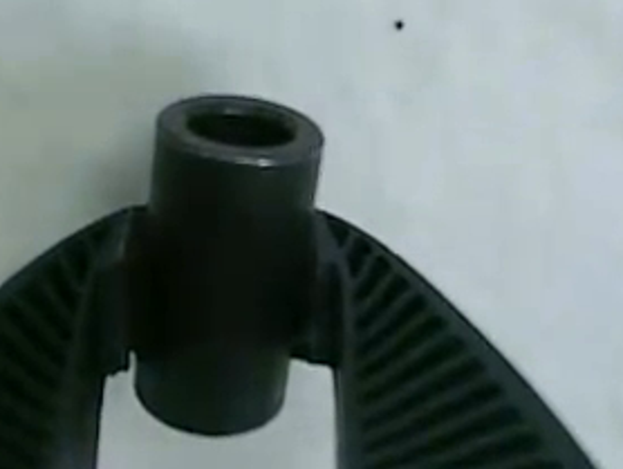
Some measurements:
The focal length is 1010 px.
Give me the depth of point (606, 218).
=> approx. 13.5 cm
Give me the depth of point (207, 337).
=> approx. 11.9 cm
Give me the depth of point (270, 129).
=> approx. 12.1 cm
